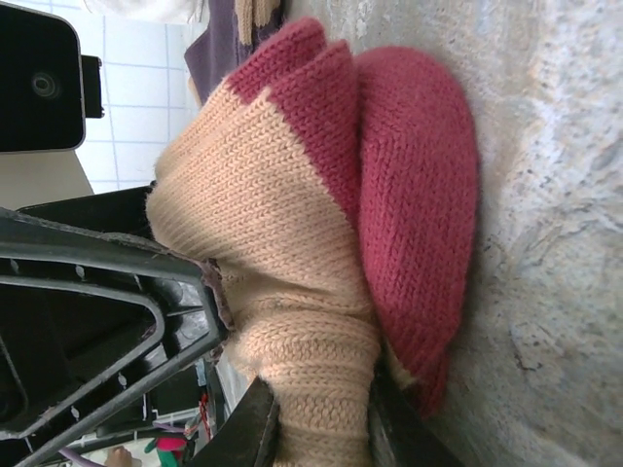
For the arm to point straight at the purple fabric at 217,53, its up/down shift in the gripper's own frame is 0.071 meters up.
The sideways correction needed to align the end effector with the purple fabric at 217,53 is 0.060 meters to the left.
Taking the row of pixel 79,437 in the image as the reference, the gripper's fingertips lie above it.
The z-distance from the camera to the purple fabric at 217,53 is 0.214 meters.
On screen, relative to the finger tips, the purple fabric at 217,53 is higher.
